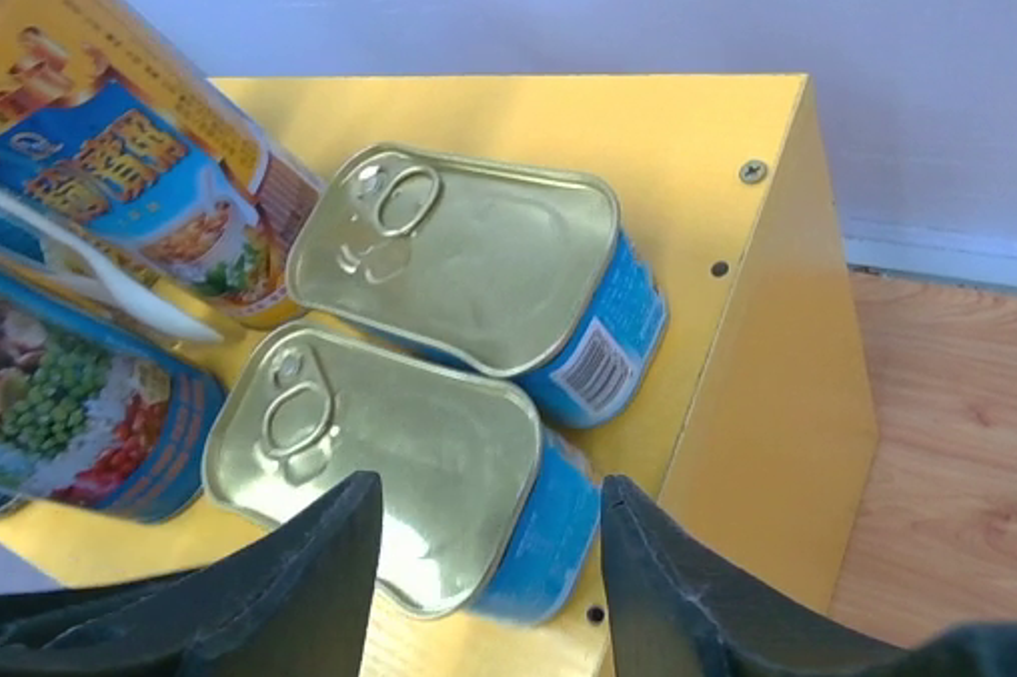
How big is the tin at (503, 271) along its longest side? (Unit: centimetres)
Around 10.8 centimetres, longest side.
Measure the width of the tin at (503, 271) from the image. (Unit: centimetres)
Roughly 5.6 centimetres.
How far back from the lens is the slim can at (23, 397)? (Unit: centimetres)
Estimated at 21.7 centimetres.
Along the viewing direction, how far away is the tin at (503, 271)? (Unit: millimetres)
Close to 195 millimetres.
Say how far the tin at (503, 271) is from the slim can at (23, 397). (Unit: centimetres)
About 14.1 centimetres apart.
